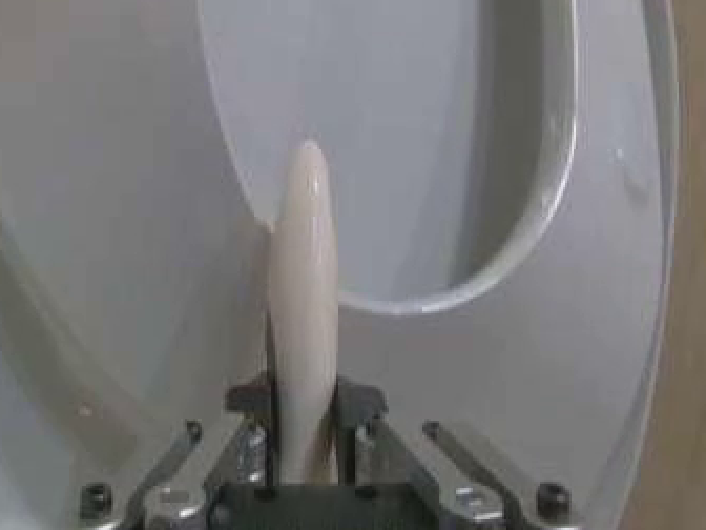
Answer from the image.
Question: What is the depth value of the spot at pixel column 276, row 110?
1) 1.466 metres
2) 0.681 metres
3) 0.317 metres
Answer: 3)

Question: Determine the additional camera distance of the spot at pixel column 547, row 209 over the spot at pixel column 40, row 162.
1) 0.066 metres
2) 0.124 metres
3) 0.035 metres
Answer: 2)

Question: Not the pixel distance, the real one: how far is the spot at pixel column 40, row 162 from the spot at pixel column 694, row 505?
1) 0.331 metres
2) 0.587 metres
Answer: 2)

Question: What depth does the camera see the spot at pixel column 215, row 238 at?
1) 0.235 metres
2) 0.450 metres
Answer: 1)

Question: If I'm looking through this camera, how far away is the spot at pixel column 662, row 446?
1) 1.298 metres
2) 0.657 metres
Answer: 2)

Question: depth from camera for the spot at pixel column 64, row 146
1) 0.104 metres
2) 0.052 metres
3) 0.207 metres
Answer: 3)

